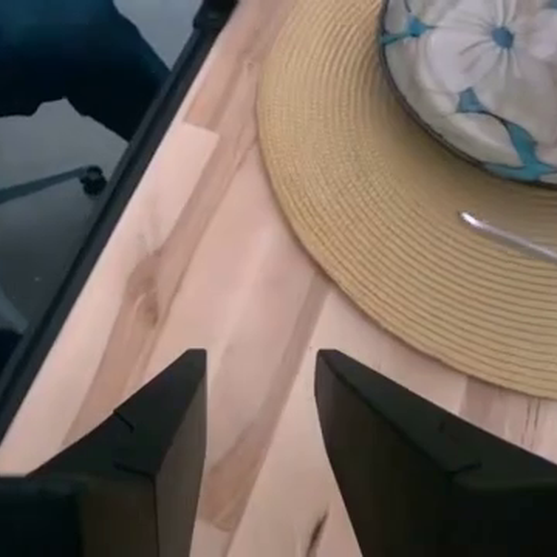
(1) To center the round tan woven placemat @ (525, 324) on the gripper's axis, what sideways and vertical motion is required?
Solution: Right: 6.6 inches and down: 2.6 inches.
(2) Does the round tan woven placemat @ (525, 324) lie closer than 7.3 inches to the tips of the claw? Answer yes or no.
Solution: No.
